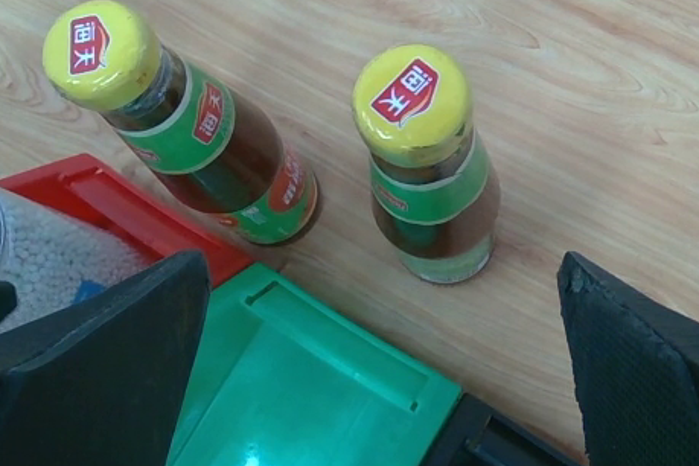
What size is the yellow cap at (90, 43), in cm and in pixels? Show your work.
Physical size: about 3.4 cm
Edge pixels: (62, 15), (140, 94)
Size in the image = sqrt((140 - 62)^2 + (94 - 15)^2) = 111 px
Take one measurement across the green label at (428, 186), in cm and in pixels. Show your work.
Physical size: about 3.8 cm
Edge pixels: (378, 199), (488, 172)
Size in the image = sqrt((488 - 378)^2 + (199 - 172)^2) = 113 px
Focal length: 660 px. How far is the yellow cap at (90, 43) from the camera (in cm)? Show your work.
Distance from the camera = focal length * physical size / size in the image = 660 * 3.4 / 111 = 20.2 cm
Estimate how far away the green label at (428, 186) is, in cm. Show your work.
Distance from the camera = focal length * physical size / size in the image = 660 * 3.8 / 113 = 22.2 cm
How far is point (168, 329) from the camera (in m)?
0.127
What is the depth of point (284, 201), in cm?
31.0
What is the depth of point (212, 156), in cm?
24.5
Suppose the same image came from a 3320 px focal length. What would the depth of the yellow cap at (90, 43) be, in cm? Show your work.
Distance from the camera = focal length * physical size / size in the image = 3320 * 3.4 / 111 = 101.7 cm
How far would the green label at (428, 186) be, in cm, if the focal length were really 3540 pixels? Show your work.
Distance from the camera = focal length * physical size / size in the image = 3540 * 3.8 / 113 = 119.0 cm
